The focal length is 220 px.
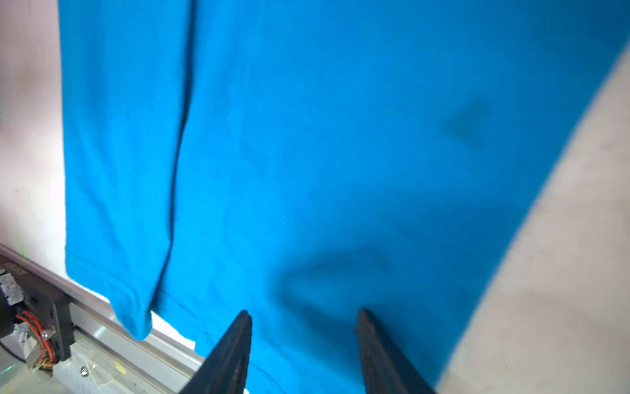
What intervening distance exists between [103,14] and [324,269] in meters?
0.169

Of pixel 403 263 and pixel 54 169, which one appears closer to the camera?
pixel 403 263

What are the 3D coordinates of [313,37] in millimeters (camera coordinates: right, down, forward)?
(4, -54, 81)

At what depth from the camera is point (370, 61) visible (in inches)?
2.97

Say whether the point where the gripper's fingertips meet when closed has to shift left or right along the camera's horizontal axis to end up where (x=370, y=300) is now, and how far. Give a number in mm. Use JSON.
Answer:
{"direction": "right", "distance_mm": 29}

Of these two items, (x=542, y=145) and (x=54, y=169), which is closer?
(x=542, y=145)

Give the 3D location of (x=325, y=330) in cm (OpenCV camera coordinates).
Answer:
(1.0, 5.8, 10.2)

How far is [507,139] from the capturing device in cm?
6.6

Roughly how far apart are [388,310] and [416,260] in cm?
2.3

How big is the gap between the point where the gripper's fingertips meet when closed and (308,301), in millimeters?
10

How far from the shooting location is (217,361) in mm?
66

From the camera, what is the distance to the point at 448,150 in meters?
0.072

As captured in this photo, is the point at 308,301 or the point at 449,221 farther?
the point at 308,301

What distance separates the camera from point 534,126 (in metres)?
0.063

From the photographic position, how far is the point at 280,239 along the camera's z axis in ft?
0.336

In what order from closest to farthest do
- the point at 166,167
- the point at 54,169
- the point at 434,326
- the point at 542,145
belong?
1. the point at 542,145
2. the point at 434,326
3. the point at 166,167
4. the point at 54,169

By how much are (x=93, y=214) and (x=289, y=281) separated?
6.05 inches

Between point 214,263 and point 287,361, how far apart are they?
0.062 m

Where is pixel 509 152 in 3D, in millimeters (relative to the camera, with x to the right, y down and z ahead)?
(62, -12, 67)

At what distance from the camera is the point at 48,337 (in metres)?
0.229

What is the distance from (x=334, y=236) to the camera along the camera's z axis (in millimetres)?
92

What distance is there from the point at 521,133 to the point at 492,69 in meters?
0.020

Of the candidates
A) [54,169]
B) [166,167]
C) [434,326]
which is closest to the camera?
[434,326]

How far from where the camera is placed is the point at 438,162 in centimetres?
7.4

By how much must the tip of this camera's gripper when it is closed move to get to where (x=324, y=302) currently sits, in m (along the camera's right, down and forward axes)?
(0.010, -0.005, 0.005)

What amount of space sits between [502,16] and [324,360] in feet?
0.445

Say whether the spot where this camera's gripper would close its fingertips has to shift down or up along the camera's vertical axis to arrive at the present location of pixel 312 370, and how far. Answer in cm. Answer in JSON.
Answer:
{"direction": "down", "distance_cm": 3.0}
